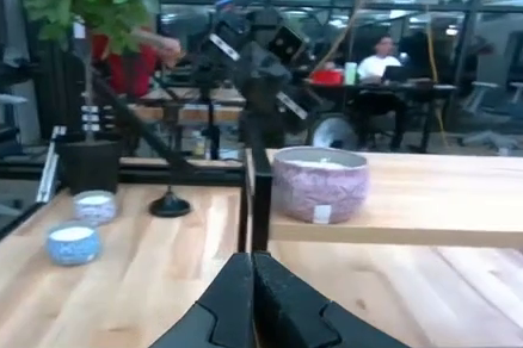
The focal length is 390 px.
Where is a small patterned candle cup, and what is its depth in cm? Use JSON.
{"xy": [73, 243], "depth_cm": 45.8}
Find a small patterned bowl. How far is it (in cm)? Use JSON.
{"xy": [320, 174], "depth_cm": 22.3}
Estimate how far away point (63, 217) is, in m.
0.597
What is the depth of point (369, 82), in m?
3.807
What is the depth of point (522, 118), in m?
4.156
